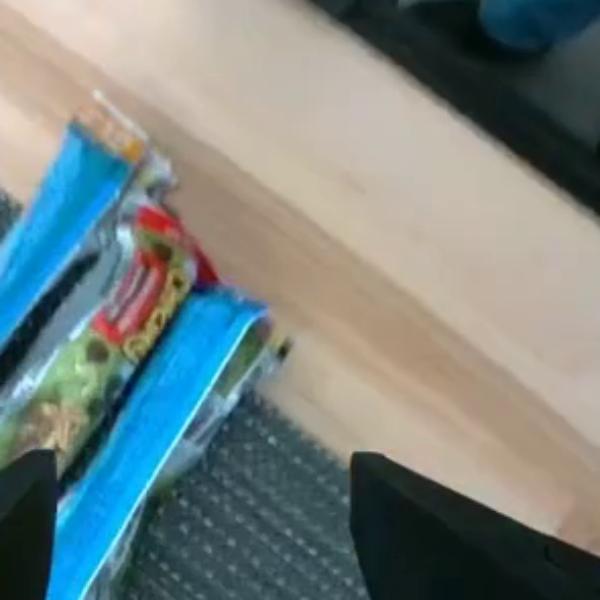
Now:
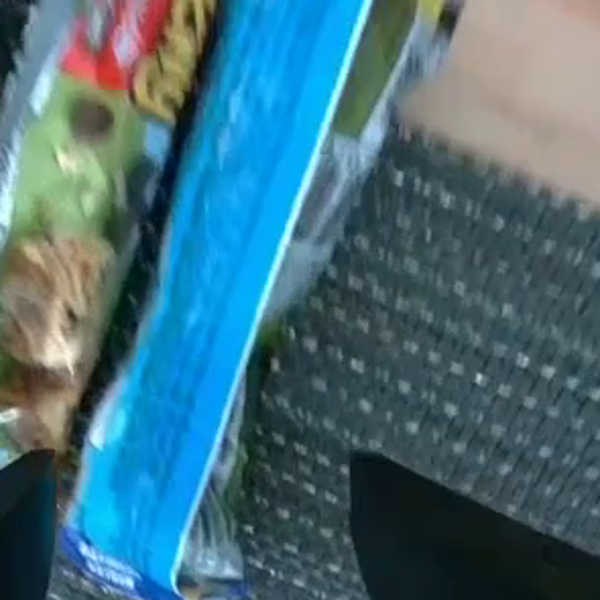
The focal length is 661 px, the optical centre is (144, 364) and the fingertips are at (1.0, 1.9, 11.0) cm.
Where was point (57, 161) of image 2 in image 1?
[74, 367]
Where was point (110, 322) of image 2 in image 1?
[74, 459]
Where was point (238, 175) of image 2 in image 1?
[163, 399]
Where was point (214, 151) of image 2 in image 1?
[155, 384]
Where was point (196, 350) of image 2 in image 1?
[118, 484]
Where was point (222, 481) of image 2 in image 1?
[113, 570]
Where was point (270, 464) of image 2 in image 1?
[143, 572]
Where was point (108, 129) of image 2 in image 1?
[105, 359]
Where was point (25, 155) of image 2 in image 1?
[58, 359]
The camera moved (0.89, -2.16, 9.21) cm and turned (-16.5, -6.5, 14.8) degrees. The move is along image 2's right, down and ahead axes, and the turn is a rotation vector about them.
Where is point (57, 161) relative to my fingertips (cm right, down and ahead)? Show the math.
In image 1: (74, 367)
Lens distortion: small
Without the rotation = (74, 367) rotated by (16.5, 6.5, -14.8) degrees = (126, 183)
Shift in x = 126 - 57 = 69 px
Pixels from centre = 126 - 144 = -18 px
Depth = (focal length * move right - pixels from centre * move ahead) / shift = (661 * 0.89 - (-18) * 9.21) / 69 = (588.29 - (-165.78)) / 69 = 754.07 / 69 = 10.9 cm
Right of the camera = (x - centre x) * depth / focal length = (57 - 144) * 10.9 / 661 = -1.4 cm
Down from the camera = (y - centre y) * depth / focal length = (161 - 364) * 10.9 / 661 = -3.3 cm
Offset = (right, down, depth) - fingertips = (-1.4, -3.3, 10.9) - (1.0, 1.9, 11.0) = (-2.4, -5.2, -0.1) cm
Would the fingertips close on that exact spot? no
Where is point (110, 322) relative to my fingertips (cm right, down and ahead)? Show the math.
In image 1: (74, 459)
Lens distortion: small
Without the rotation = (74, 459) rotated by (16.5, 6.5, -14.8) degrees = (151, 274)
Shift in y = 274 - 322 = -48 px
Pixels from centre = 274 - 364 = -90 px
Depth = (focal length * move down - pixels from centre * move ahead) / shift = (661 * (-2.16) - (-90) * 9.21) / (-48) = (-1427.76 - (-828.9)) / (-48) = -598.86 / (-48) = 12.5 cm
Right of the camera = (x - centre x) * depth / focal length = (110 - 144) * 12.5 / 661 = -0.6 cm
Down from the camera = (y - centre y) * depth / focal length = (322 - 364) * 12.5 / 661 = -0.8 cm
Offset = (right, down, depth) - fingertips = (-0.6, -0.8, 12.5) - (1.0, 1.9, 11.0) = (-1.6, -2.7, 1.5) cm
Would the fingertips close on that exact spot? no
